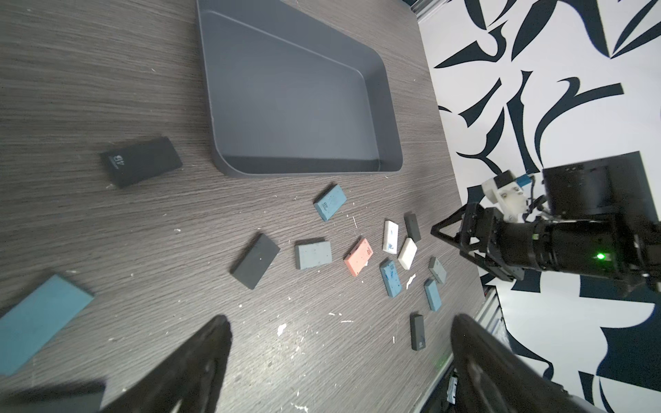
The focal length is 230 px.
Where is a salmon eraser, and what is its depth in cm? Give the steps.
Pixel: (356, 260)
Endpoints: (348, 269), (369, 244)
Size in pixels = √((369 − 348)² + (269 − 244)²) = 33 px
True size ≈ 4.7 cm
Distance = focal length × true size ÷ size in pixels = 230 × 4.7 ÷ 33 = 32.8 cm
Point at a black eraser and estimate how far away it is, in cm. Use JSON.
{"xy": [136, 162], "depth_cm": 17.9}
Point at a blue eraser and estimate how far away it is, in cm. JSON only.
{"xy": [334, 200], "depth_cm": 30.1}
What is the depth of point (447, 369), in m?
0.410
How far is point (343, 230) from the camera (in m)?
0.316
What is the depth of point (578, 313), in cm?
52.3
